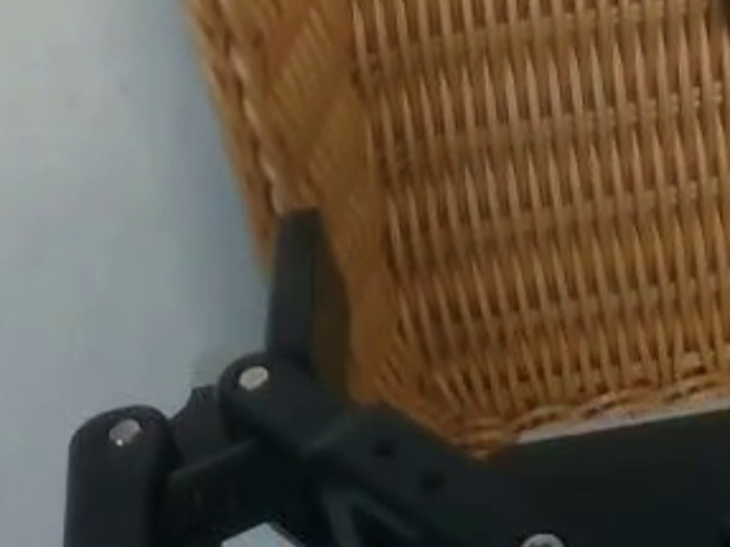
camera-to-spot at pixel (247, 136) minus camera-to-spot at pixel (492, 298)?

-8.0 cm

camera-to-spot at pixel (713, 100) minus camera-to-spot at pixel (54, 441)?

-7.0 cm

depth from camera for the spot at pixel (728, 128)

40.2 cm

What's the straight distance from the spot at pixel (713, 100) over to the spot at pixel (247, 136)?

12.6 cm

